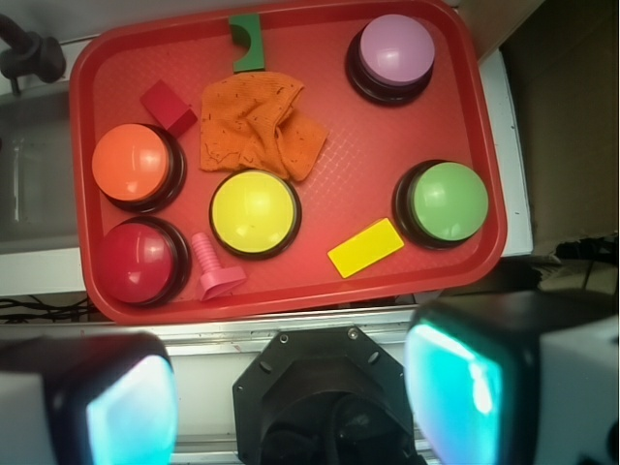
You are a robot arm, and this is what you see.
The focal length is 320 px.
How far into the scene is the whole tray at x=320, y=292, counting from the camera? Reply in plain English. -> It's roughly 0.300 m from the lens.
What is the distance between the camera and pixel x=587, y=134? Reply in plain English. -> It's about 0.259 m away.
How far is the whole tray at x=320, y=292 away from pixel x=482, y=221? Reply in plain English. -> It's about 0.161 m.
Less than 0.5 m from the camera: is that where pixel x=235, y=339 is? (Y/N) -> Y
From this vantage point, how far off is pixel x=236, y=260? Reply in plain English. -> Around 0.305 m.
